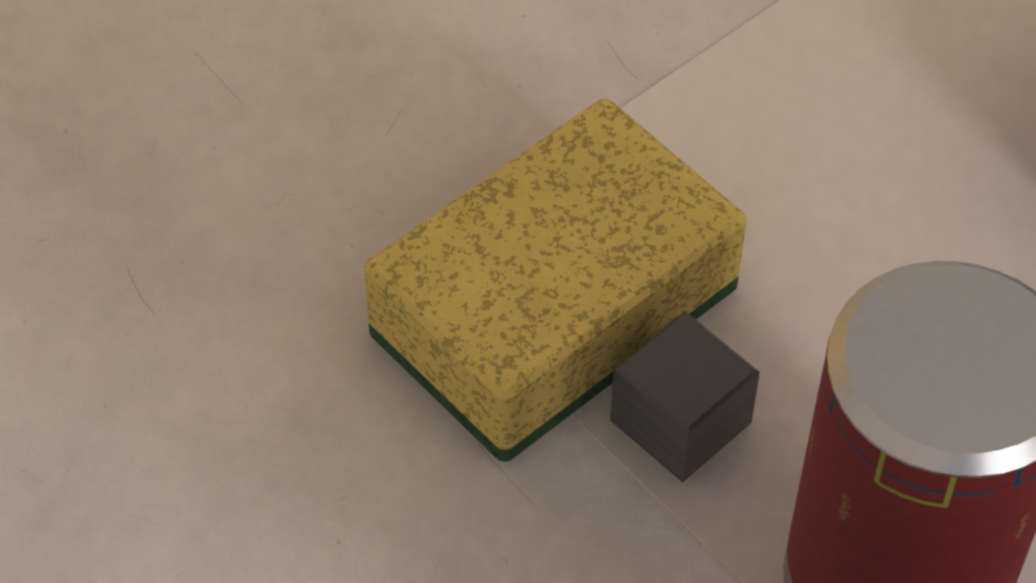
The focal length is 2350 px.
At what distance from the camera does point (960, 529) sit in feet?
1.987

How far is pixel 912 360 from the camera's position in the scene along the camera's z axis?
598 mm

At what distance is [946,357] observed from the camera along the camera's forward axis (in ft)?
1.966

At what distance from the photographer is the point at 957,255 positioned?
76.9 centimetres

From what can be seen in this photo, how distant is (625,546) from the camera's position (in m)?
0.707

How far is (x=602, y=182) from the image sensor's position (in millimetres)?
737

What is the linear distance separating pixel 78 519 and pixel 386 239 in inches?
5.46

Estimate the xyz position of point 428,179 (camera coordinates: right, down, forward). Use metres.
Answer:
(-0.030, -0.037, 0.787)

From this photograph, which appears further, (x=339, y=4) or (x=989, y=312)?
(x=339, y=4)

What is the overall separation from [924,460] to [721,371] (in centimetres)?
12.8

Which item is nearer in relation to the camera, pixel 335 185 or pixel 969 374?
pixel 969 374

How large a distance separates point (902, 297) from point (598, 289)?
128 millimetres

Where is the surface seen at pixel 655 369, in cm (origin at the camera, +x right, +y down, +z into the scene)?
(4.1, 2.3, 70.5)

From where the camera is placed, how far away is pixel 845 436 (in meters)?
0.600

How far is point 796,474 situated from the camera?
0.721 meters

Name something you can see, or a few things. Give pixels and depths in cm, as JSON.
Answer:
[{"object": "block", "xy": [683, 396], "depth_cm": 70.0}]

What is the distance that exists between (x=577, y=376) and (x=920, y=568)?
0.137 meters
